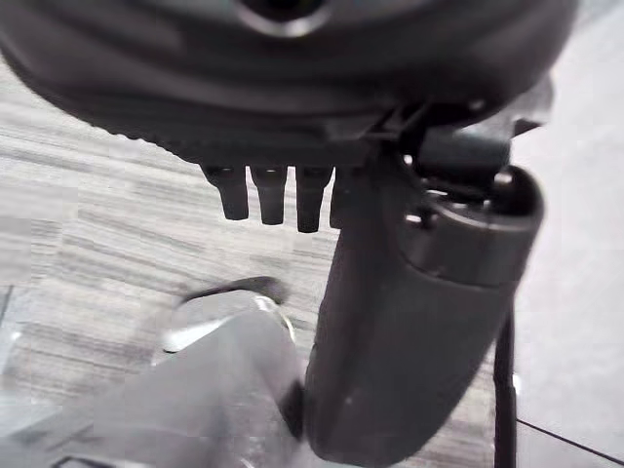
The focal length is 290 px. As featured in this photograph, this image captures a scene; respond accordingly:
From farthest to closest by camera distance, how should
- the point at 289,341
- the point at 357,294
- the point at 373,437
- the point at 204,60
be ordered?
the point at 289,341 → the point at 373,437 → the point at 357,294 → the point at 204,60

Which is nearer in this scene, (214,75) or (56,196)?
(214,75)

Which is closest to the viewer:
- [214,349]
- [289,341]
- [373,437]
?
[373,437]

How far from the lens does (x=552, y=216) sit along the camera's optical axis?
70.2 cm

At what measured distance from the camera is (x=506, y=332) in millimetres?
771

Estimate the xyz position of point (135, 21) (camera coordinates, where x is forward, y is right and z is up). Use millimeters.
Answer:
(38, -23, 29)

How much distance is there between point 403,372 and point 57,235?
70.5 cm

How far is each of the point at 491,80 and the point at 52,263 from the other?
2.373 feet

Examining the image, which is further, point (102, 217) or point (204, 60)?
point (102, 217)

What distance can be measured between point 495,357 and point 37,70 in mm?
972

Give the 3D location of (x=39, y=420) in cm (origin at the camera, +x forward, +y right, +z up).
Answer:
(49.9, -47.2, -30.5)

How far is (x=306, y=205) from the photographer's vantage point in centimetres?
12.7

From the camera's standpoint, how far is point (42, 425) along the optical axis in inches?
4.68

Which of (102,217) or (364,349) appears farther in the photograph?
(102,217)

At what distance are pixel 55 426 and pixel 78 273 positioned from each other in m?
0.557

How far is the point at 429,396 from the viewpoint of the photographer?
0.079 m

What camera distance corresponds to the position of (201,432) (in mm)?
131

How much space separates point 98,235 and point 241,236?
0.273 metres

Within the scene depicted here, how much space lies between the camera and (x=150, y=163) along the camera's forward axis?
0.634 meters

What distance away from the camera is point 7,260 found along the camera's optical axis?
528mm

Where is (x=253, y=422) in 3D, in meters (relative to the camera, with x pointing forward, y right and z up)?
(0.151, -0.030, -0.091)

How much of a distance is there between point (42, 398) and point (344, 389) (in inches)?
26.71

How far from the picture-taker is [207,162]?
0.211ft
